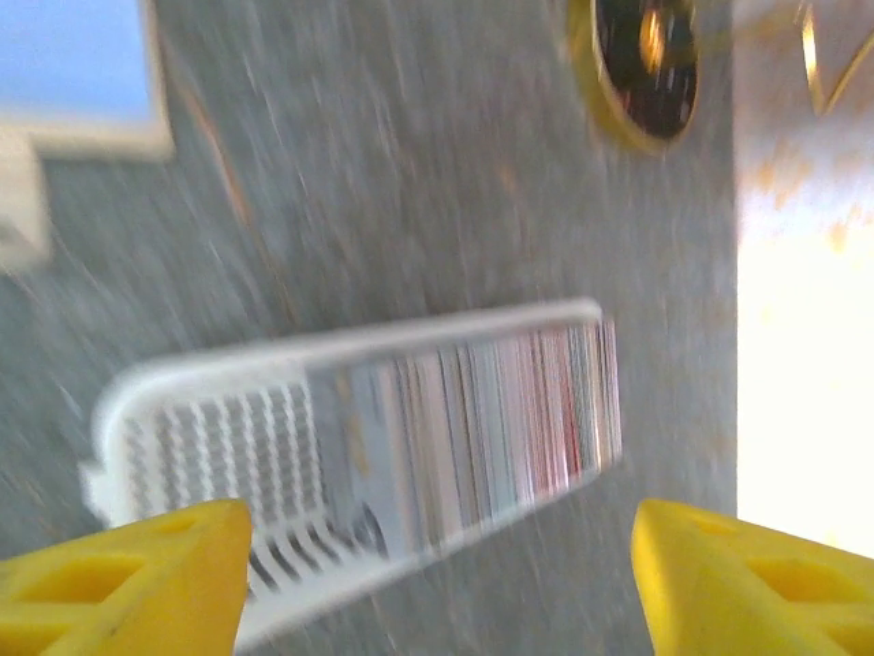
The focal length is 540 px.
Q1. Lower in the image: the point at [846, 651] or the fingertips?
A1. The point at [846, 651].

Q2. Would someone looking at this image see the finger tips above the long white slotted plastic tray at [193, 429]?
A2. No.

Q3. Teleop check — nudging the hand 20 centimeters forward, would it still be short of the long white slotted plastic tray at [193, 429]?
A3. No.

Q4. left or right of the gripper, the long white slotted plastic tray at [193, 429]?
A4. left

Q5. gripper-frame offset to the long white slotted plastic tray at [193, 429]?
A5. Left by 10.3 centimeters; down by 6.2 centimeters; forward by 10.8 centimeters.

